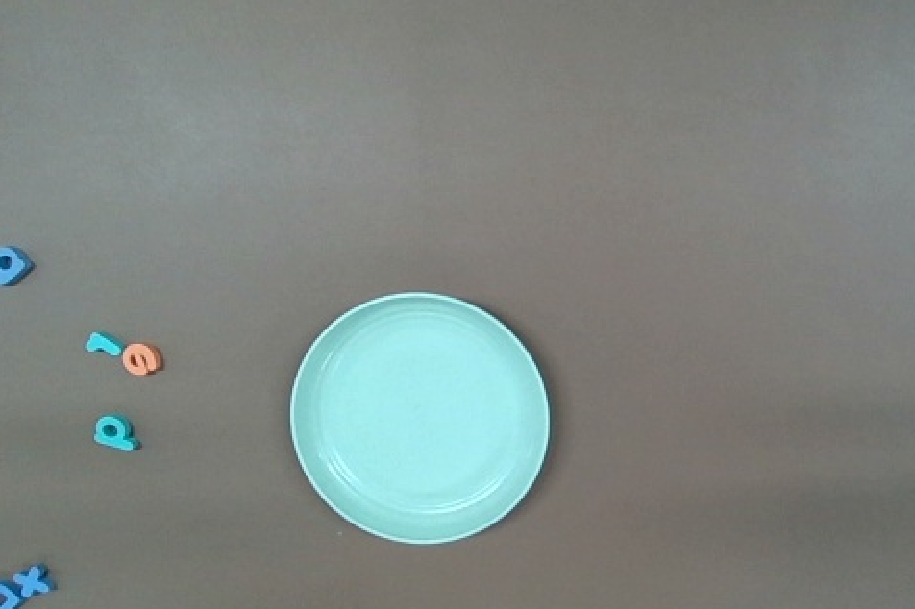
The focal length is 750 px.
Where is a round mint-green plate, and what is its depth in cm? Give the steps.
Position in the image: (418, 394)
Opposite edges: (291, 417), (548, 417)
Span in the image = 548 − 291 = 257 px
Actual span ≈ 19.8 cm
Distance from the camera = focal length × actual span ÷ span in the image = 750 × 19.8 ÷ 257 = 57.8 cm
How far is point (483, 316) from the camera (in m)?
0.554
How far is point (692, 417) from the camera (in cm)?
59.2
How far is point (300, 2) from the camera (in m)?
0.536
